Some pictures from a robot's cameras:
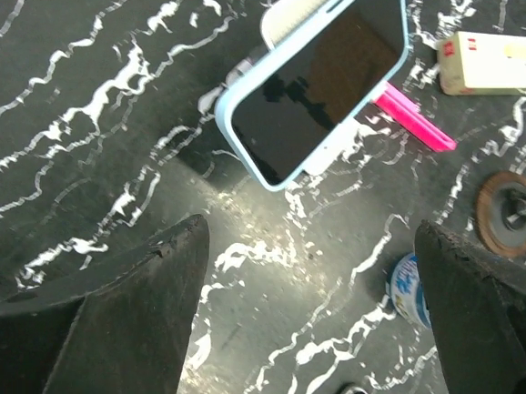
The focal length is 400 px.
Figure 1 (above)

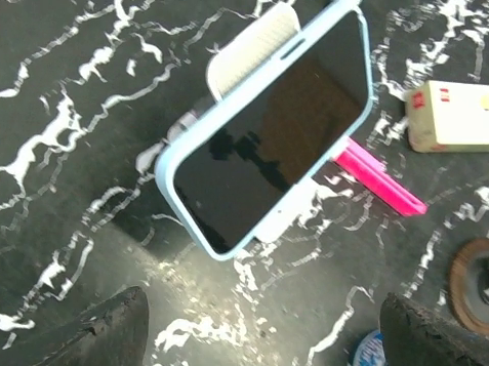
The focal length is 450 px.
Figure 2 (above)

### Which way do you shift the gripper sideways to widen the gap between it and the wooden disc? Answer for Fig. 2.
Left.

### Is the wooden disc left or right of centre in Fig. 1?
Right.

